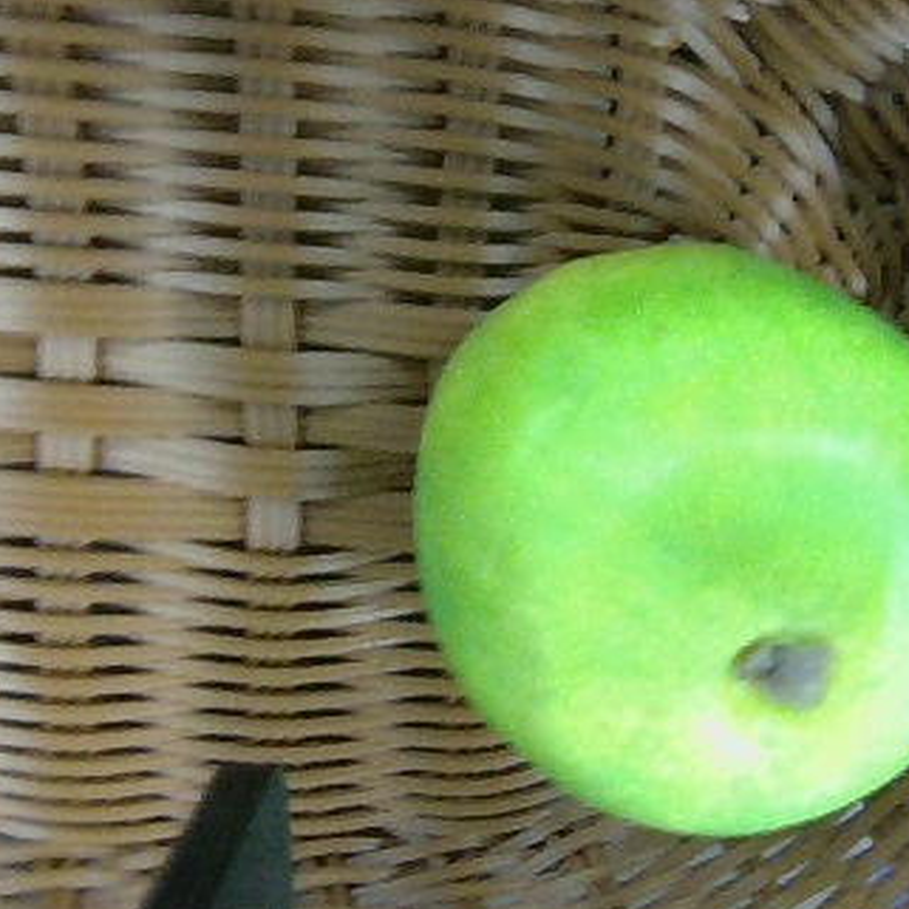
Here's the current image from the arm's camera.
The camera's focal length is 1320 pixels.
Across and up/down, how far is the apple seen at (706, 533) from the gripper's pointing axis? 4 millimetres right, 30 millimetres up
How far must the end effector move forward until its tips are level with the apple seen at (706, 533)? 7 millimetres
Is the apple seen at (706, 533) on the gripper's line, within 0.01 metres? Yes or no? No
